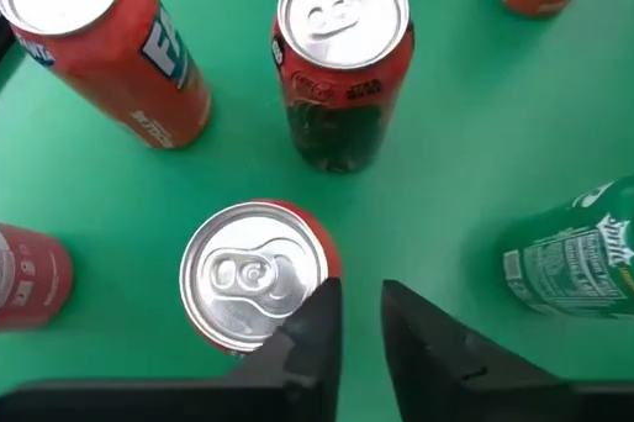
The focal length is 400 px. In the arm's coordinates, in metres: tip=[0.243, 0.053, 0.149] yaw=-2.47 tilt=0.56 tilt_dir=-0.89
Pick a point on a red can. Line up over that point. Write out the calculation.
Red can: at (255, 274)
Spot straight below the gripper: (344, 305)
Error right in the picture ≈ -0.036 m
Error up in the picture ≈ 0.009 m
Picture right, in the arm's axes = (cos(yaw), sin(yaw)) = (cos(-2.47), sin(-2.47)) = (-0.783, -0.622)
Picture up, in the arm's axes = (-sin(yaw), cos(yaw)) = (0.622, -0.783)
Move = error right * picture right + error up * picture up = -0.036 * (-0.783, -0.622) + 0.009 * (0.622, -0.783) = (0.034, 0.015) m
New position = tip + move = (0.243, 0.053) + (0.034, 0.015) = (0.277, 0.068) m
Length of the move = sqrt(0.034^2 + 0.015^2) = 0.037 m
Already lined up (within 0.02 m)? 0.037 >= 0.02, so no
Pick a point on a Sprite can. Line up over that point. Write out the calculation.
Sprite can: at (630, 258)
Spot straight below the gripper: (344, 305)
Error right in the picture ≈ 0.111 m
Error up in the picture ≈ 0.016 m
Picture right, in the arm's axes = (cos(yaw), sin(yaw)) = (cos(-2.47), sin(-2.47)) = (-0.783, -0.622)
Picture up, in the arm's axes = (-sin(yaw), cos(yaw)) = (0.622, -0.783)
Move = error right * picture right + error up * picture up = 0.111 * (-0.783, -0.622) + 0.016 * (0.622, -0.783) = (-0.077, -0.082) m
New position = tip + move = (0.243, 0.053) + (-0.077, -0.082) = (0.166, -0.029) m
Length of the move = sqrt((-0.077)^2 + (-0.082)^2) = 0.112 m
Already lined up (within 0.02 m)? 0.112 >= 0.02, so no
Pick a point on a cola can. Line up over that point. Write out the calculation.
Cola can: at (341, 74)
Spot straight below the gripper: (344, 305)
Error right in the picture ≈ -0.004 m
Error up in the picture ≈ 0.094 m
Picture right, in the arm's axes = (cos(yaw), sin(yaw)) = (cos(-2.47), sin(-2.47)) = (-0.783, -0.622)
Picture up, in the arm's axes = (-sin(yaw), cos(yaw)) = (0.622, -0.783)
Move = error right * picture right + error up * picture up = -0.004 * (-0.783, -0.622) + 0.094 * (0.622, -0.783) = (0.062, -0.071) m
New position = tip + move = (0.243, 0.053) + (0.062, -0.071) = (0.305, -0.018) m
Length of the move = sqrt(0.062^2 + (-0.071)^2) = 0.094 m
Already lined up (within 0.02 m)? 0.094 >= 0.02, so no
